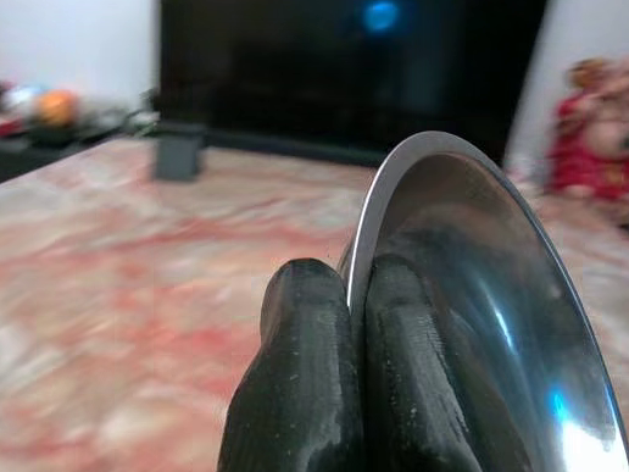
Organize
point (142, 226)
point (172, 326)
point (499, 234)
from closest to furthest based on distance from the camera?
point (499, 234)
point (172, 326)
point (142, 226)

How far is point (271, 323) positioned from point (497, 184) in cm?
13.9

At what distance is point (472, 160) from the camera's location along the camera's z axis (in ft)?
0.55

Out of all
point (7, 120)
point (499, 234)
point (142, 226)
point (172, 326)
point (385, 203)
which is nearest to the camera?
point (385, 203)

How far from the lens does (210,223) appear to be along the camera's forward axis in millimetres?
571

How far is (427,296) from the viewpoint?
8.0cm

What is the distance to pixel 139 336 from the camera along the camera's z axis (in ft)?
1.16

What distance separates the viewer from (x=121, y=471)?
0.799 ft

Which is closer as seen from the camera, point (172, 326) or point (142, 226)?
point (172, 326)

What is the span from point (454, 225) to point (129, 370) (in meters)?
0.23

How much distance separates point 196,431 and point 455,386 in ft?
0.82

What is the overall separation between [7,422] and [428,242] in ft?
0.81

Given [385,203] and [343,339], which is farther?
[385,203]

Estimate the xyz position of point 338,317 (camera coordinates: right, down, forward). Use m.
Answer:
(0.004, 0.012, 0.073)

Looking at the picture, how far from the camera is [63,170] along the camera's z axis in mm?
717

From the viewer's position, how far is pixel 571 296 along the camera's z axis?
0.713ft

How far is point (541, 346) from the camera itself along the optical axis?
0.22m

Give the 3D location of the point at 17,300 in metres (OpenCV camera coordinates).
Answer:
(-0.229, 0.050, 0.376)

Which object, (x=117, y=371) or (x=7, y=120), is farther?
(x=7, y=120)

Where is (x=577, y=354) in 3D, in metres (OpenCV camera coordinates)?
(0.118, 0.053, 0.216)

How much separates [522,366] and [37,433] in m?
0.25

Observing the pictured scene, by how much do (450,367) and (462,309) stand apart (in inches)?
5.62

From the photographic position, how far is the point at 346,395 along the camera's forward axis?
0.06 metres
